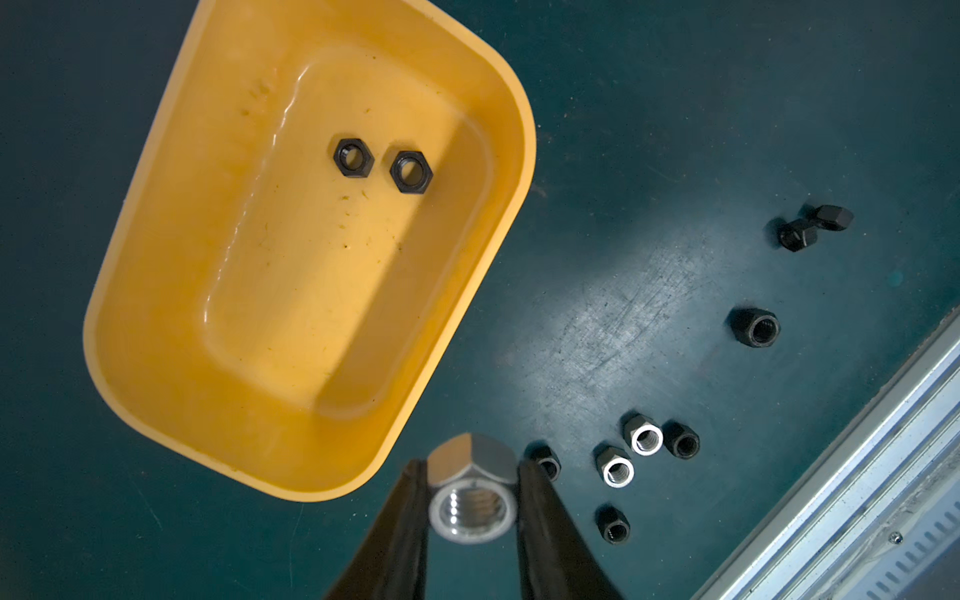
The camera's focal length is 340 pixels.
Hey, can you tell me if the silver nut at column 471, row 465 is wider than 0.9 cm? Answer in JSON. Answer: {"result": true}
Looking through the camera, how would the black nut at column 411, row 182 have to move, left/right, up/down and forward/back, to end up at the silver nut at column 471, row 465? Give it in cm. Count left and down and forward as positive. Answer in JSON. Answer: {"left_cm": -4.0, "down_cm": 10.5, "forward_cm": -13.7}
